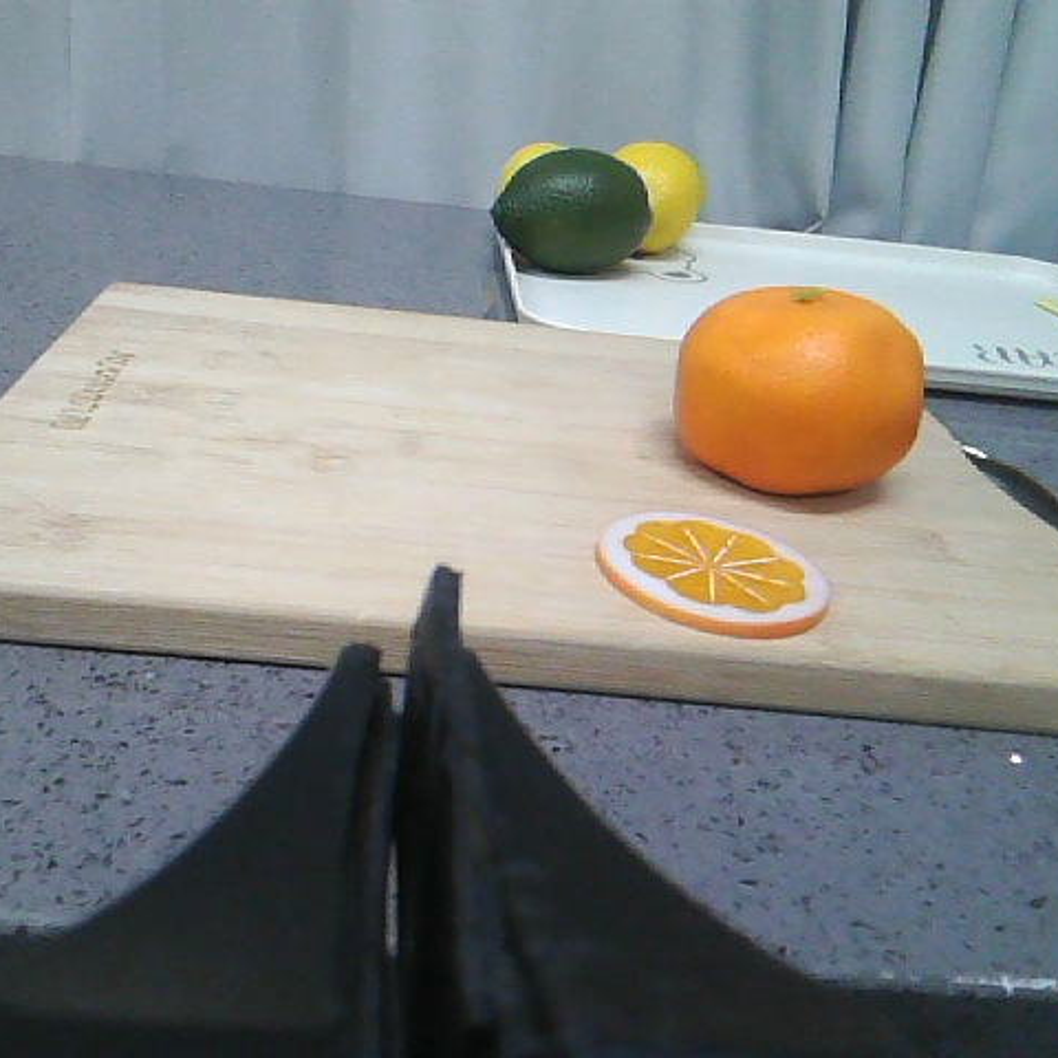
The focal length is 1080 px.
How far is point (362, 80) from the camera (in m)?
0.733
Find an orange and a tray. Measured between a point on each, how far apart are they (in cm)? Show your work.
Orange: pixel (801, 380), depth ≈ 31.0 cm
Tray: pixel (977, 320), depth ≈ 60.4 cm
Offset across the image ≈ 20.9 cm
Depth offset = 60.4 − 31.0 = 29.4 cm
Distance = √(offset across the image² + depth offset²) = √(20.9² + 29.4²) = 36.1 cm
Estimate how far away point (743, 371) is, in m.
0.318
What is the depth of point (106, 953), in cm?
6.2
